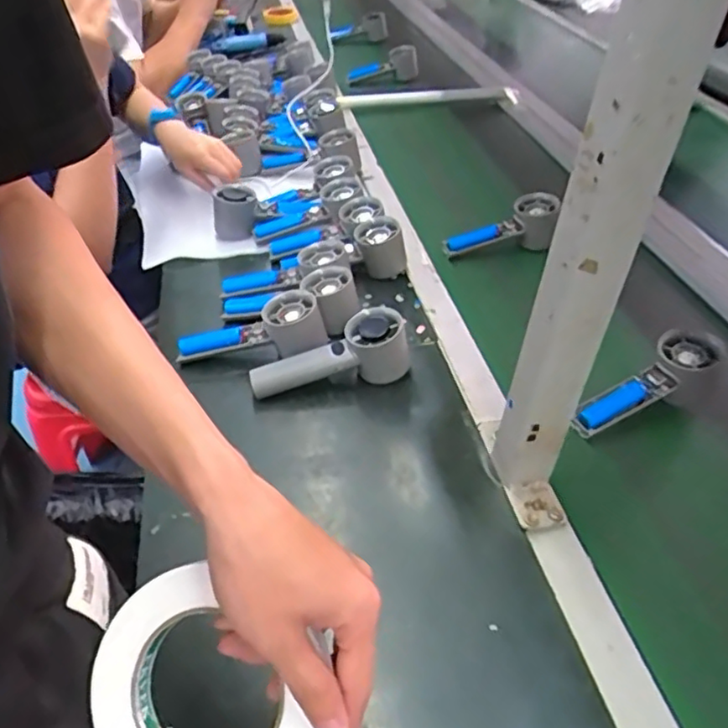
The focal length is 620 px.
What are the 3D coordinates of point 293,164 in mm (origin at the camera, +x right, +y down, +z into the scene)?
(-108, -306, 957)

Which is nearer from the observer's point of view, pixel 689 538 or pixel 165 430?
pixel 165 430

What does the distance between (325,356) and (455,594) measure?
262 millimetres

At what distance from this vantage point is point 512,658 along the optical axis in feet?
1.394

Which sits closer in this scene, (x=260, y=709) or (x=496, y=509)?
(x=260, y=709)

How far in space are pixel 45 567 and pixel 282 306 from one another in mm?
358

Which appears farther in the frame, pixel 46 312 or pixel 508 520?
pixel 508 520

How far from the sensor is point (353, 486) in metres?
0.546

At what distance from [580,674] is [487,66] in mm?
1355

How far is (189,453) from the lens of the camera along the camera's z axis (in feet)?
0.967

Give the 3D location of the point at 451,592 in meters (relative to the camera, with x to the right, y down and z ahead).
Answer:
(0.065, 0.168, 0.459)

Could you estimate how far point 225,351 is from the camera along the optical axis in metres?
0.667

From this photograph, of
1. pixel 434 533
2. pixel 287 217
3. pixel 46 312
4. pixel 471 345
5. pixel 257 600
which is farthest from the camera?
pixel 287 217

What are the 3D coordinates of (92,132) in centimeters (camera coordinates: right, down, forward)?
(-14.3, -12.3, 32.9)

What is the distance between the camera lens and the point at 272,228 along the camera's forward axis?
84.3 cm

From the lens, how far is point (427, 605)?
0.450 metres

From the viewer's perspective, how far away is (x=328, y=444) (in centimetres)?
57.7

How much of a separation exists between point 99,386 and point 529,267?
61.3cm

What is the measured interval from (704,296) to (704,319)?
1.32 inches

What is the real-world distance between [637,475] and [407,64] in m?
1.042

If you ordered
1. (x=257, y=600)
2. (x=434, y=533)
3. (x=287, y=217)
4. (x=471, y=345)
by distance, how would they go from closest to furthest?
(x=257, y=600) < (x=434, y=533) < (x=471, y=345) < (x=287, y=217)

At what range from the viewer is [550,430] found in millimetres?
473

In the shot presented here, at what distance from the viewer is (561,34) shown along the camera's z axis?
1.514 meters
